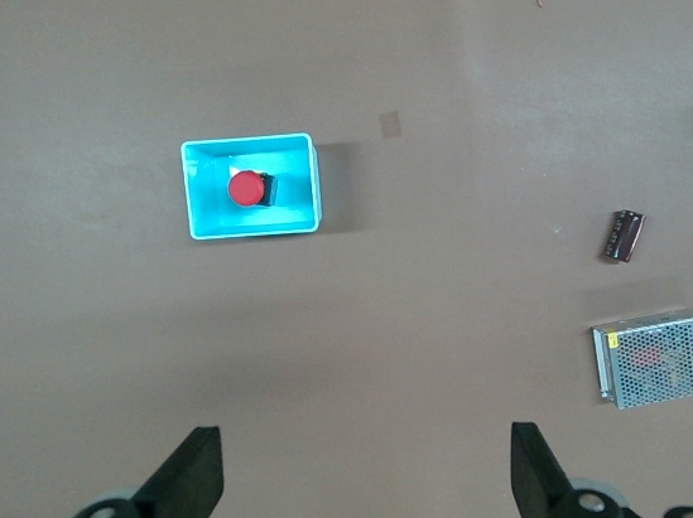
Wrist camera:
Suppose you drive the end effector forward by 16 cm. Would you still come up short of the red button?

yes

Does the red button lie on the left-hand or right-hand side of the gripper?

left

wrist view, how much up or down to line the jaws with the red button?

10.1 cm up

